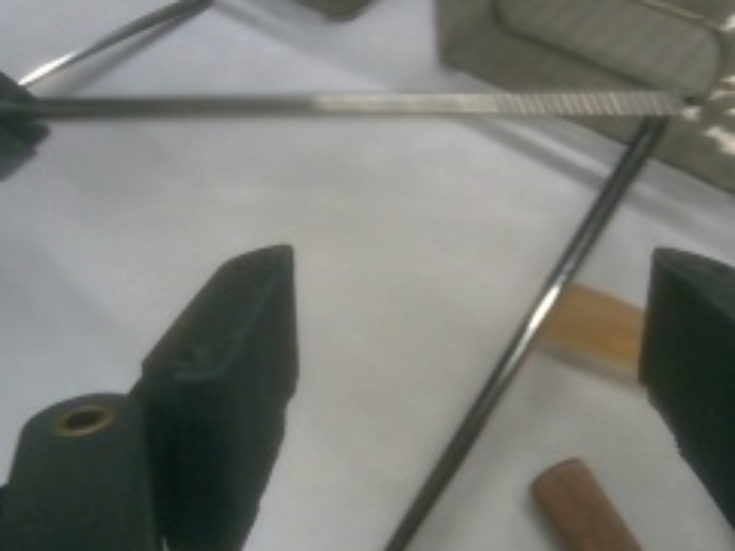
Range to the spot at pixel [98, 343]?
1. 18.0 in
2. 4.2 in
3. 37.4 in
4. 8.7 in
4
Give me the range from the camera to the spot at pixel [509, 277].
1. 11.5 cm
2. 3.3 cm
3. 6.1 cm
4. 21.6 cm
4
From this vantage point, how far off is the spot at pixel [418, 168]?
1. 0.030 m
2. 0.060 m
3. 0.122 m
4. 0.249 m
4
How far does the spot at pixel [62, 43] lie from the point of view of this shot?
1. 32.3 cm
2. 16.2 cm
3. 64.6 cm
1
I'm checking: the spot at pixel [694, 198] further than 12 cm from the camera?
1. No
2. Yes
2
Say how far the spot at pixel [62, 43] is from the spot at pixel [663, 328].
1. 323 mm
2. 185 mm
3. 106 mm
1
